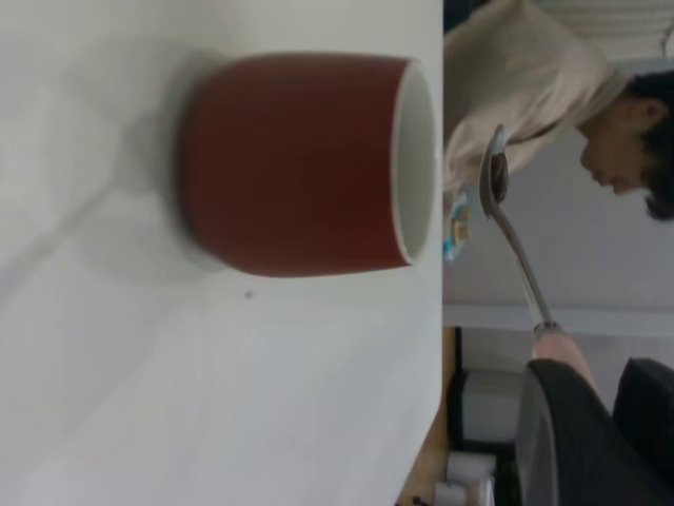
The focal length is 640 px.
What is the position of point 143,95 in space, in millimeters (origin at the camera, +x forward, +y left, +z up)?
(234, 72, 60)

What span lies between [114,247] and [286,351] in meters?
0.154

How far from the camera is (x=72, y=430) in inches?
8.17

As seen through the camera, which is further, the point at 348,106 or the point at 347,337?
the point at 347,337

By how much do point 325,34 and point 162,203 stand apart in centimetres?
20.9

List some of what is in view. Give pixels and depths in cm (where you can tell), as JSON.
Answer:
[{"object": "pink spoon", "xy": [517, 247]}, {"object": "red cup", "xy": [305, 162], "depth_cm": 22.4}, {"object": "person", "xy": [526, 94], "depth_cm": 95.3}]

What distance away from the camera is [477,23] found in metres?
0.975

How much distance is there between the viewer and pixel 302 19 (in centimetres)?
36.9

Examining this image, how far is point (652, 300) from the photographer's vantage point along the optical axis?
159.5 cm

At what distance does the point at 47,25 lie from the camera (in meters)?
0.192

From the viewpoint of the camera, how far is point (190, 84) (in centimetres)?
25.9

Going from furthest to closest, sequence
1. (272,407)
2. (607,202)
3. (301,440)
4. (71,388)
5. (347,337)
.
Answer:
(607,202) → (347,337) → (301,440) → (272,407) → (71,388)

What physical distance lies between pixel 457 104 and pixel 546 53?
0.491 feet

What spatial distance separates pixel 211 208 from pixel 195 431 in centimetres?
9.8

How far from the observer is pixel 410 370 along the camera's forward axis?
2.145 feet

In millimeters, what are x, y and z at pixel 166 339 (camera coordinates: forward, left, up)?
(252, 69, -31)

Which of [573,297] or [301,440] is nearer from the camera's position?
[301,440]

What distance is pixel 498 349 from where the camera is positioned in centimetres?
210.1
